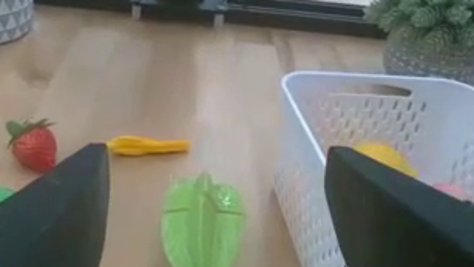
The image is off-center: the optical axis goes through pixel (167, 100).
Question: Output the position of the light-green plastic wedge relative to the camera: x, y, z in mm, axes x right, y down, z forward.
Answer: (22, 73, 291)

